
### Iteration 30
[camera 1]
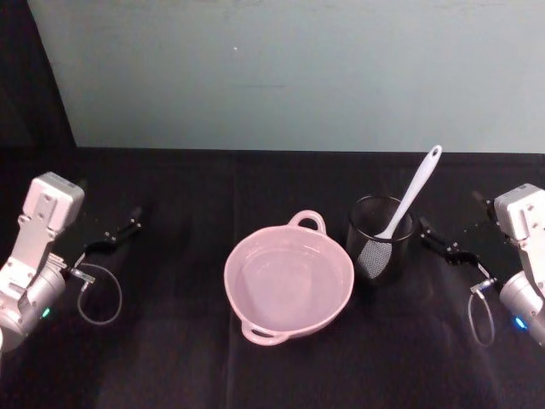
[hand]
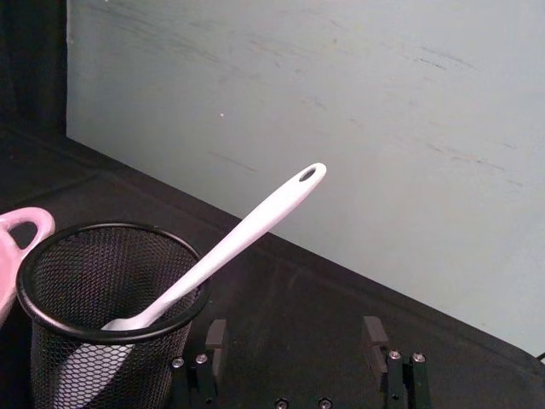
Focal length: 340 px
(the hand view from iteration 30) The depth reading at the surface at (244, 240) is 17.8 centimetres.

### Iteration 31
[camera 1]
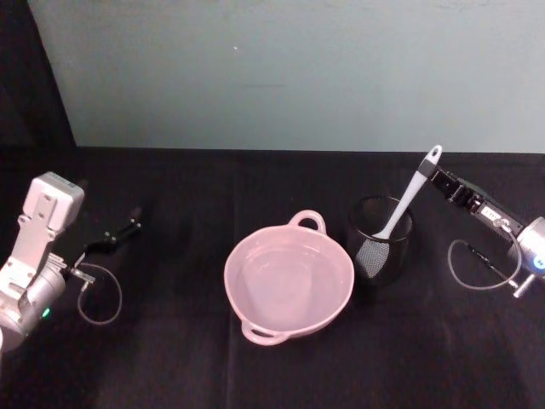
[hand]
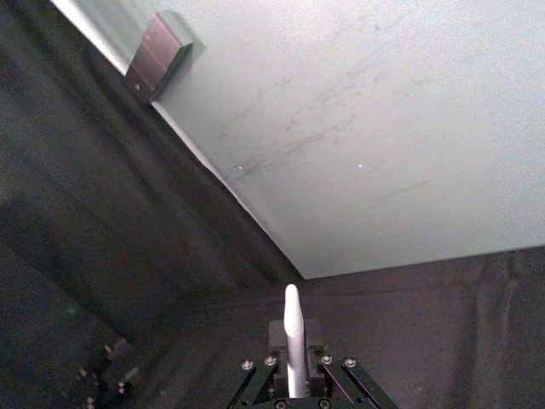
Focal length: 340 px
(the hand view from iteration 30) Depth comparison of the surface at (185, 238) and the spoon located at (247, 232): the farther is the surface at (185, 238).
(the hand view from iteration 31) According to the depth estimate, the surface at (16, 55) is 82.8 centimetres from the camera.
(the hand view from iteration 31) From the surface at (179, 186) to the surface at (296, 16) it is 56.1 centimetres.
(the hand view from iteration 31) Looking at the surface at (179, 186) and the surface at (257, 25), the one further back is the surface at (179, 186).
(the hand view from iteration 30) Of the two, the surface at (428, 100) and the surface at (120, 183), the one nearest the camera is the surface at (120, 183).
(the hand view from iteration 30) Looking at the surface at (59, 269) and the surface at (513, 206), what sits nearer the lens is the surface at (59, 269).
